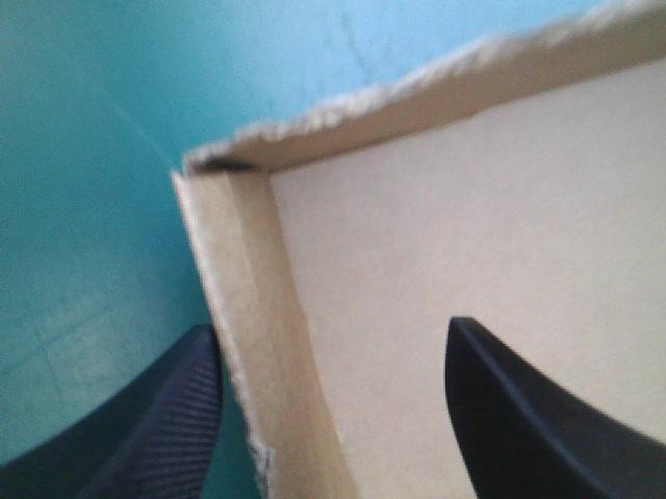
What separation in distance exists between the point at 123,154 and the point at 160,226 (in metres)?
0.034

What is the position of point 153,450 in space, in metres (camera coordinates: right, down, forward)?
(-0.026, 0.034, 0.078)

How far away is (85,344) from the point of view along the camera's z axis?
0.224 m

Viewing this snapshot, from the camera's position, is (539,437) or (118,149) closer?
(539,437)

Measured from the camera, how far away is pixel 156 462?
7.9 cm

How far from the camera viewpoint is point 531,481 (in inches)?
2.97

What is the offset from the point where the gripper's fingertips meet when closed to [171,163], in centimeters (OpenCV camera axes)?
(-6.8, -5.7, 9.8)

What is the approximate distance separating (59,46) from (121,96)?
0.032 metres

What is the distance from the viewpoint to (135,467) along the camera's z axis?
0.071m

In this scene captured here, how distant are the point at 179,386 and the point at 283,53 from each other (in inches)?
6.32

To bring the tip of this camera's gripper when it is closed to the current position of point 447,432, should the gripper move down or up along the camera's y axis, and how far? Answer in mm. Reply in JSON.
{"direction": "down", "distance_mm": 57}

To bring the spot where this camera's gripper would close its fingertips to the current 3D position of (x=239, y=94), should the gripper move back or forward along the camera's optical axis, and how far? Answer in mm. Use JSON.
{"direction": "forward", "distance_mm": 96}

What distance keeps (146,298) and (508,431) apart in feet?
0.587

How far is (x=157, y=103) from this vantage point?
0.216 metres

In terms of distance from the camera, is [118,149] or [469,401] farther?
[118,149]

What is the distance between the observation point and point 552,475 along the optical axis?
68 mm

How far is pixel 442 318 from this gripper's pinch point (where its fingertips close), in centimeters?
10.6

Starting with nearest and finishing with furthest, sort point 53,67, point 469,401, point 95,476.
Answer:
point 95,476, point 469,401, point 53,67

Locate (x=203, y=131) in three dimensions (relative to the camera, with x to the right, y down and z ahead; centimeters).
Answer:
(-5.3, -3.9, 21.7)

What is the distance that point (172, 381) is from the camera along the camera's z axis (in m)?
0.090

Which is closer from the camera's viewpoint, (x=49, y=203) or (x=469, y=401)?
(x=469, y=401)

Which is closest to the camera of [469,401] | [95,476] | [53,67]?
[95,476]

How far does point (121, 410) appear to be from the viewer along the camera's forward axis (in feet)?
0.265

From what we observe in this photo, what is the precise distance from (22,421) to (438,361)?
0.596 ft

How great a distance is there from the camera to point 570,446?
0.069m

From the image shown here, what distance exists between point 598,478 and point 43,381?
0.751ft

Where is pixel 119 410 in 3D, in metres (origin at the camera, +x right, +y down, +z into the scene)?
(-0.033, 0.029, 0.081)
